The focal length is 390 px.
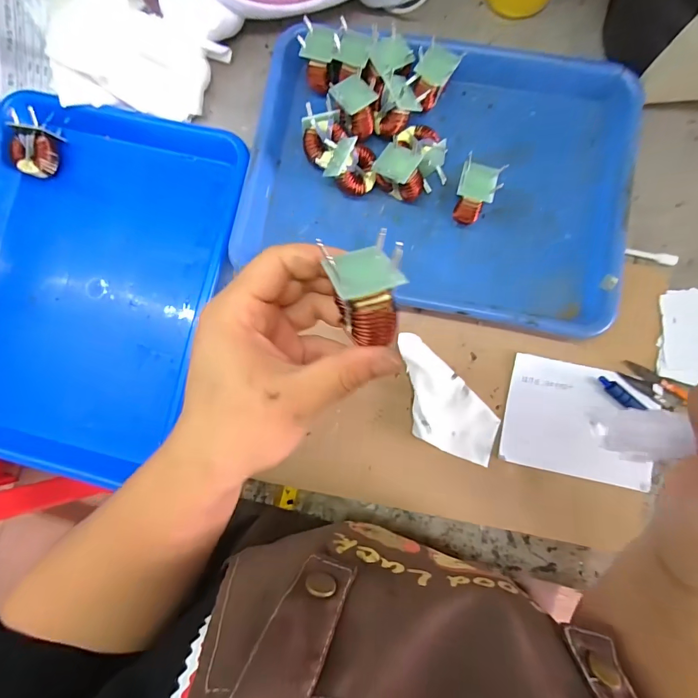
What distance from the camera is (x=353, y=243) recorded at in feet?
1.18

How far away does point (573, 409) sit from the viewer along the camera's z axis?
33.2 cm

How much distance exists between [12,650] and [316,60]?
47.0 cm

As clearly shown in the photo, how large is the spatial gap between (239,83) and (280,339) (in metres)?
0.33

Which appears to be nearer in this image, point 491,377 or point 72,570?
point 72,570

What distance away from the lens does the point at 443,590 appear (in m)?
0.22

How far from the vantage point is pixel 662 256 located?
346 mm

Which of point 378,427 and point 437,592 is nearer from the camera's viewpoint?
point 437,592

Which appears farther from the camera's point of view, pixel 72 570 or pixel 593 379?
pixel 593 379

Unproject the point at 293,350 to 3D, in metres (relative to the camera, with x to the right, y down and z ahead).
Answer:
(-0.031, 0.001, 0.216)

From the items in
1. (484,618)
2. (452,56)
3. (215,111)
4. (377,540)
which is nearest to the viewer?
(484,618)

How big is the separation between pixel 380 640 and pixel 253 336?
16.1 centimetres

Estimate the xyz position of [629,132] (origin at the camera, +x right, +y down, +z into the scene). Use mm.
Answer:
(242, -187, 334)

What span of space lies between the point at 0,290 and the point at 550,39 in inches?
23.55

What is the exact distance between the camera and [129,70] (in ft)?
1.14

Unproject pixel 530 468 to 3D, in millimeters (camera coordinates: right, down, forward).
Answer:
(152, 100, 325)

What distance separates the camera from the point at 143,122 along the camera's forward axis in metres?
0.37

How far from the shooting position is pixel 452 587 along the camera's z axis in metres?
0.23

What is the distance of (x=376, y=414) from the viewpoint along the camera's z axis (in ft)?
1.14

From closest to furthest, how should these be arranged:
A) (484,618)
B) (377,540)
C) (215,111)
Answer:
1. (484,618)
2. (377,540)
3. (215,111)

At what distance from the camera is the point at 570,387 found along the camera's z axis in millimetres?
336

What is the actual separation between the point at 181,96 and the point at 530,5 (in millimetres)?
347

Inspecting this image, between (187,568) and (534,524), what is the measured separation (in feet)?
0.90
